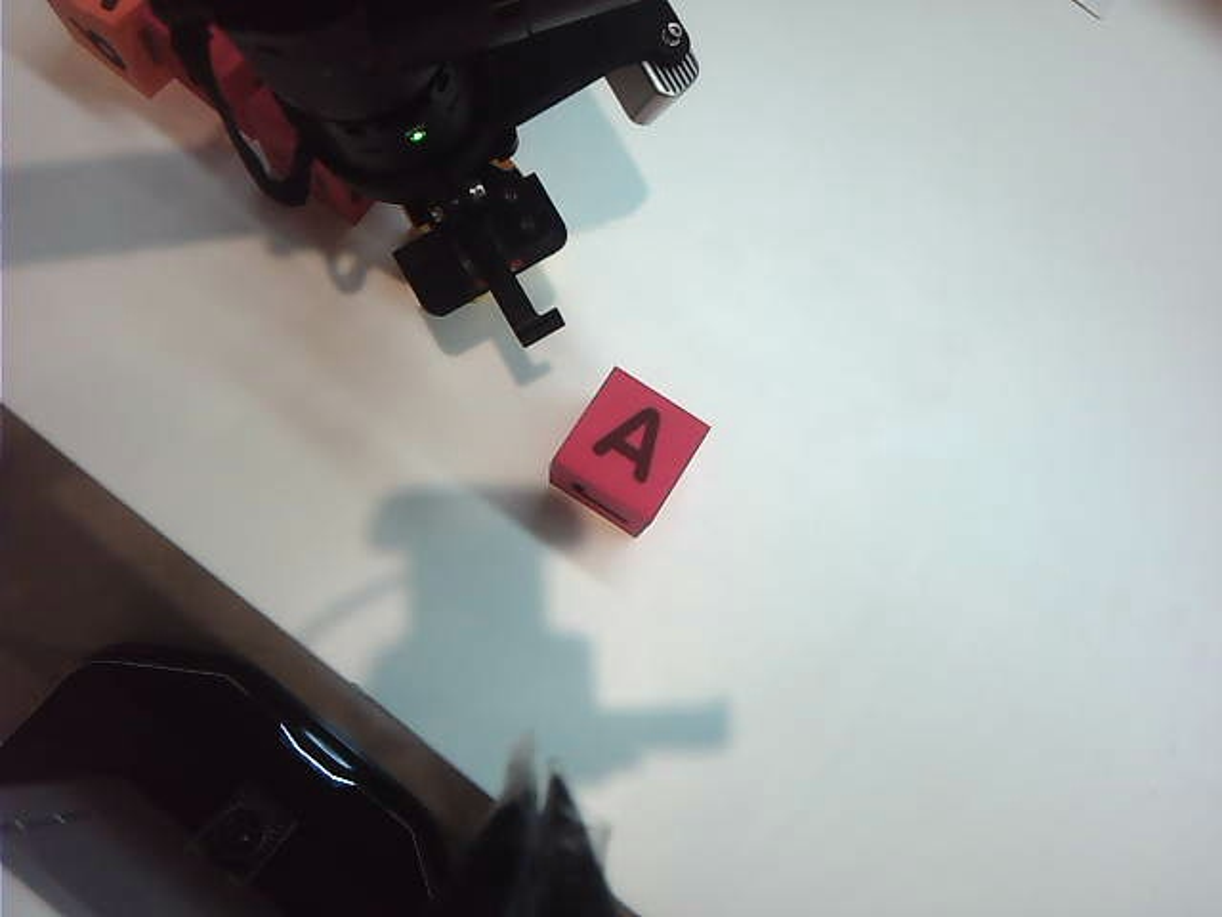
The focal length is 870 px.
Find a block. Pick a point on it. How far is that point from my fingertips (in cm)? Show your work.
Where the fingertips would meet: at (540, 793), depth: about 9.6 cm
Block: at (634, 440), depth: about 37.4 cm
Forward = object depth - fingertip depth = 37.4 - 9.6 = 27.8 cm
Right of the fingertips: about 1.5 cm
Down from the fingertips: about -4.4 cm
Distance = sqrt(forward^2 + right^2 + down^2) = sqrt(27.8^2 + 1.5^2 + (-4.4)^2) = 28.2 cm
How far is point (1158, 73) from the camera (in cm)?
51.2
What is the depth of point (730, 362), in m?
0.44
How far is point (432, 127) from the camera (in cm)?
25.8
